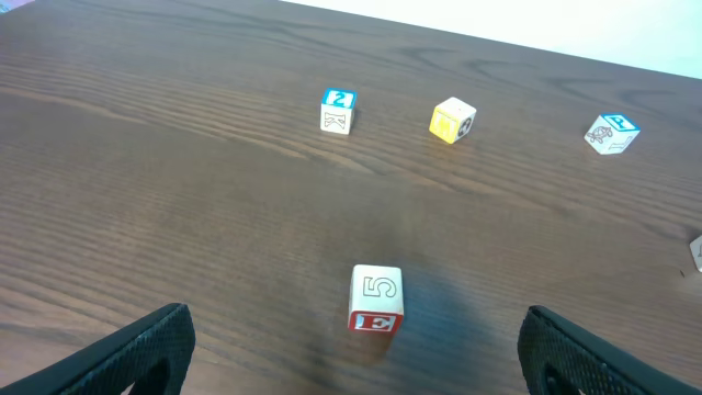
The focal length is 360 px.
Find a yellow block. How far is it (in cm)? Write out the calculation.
Position in the image: (444, 125)
Edges: (432, 119), (455, 133)
Size in pixels = √((455 - 432)² + (133 - 119)²) = 27 px
Physical size ≈ 2.7 cm
Distance = focal length × physical size / size in pixels = 360 × 2.7 / 27 = 36.0 cm
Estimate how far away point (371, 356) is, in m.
0.212
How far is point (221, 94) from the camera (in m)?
0.377
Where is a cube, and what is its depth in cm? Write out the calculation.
Position in the image: (612, 132)
Edges: (596, 121), (626, 146)
Size in pixels = √((626 - 596)² + (146 - 121)²) = 39 px
Physical size ≈ 4.0 cm
Distance = focal length × physical size / size in pixels = 360 × 4.0 / 39 = 36.9 cm
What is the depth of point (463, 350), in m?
0.220
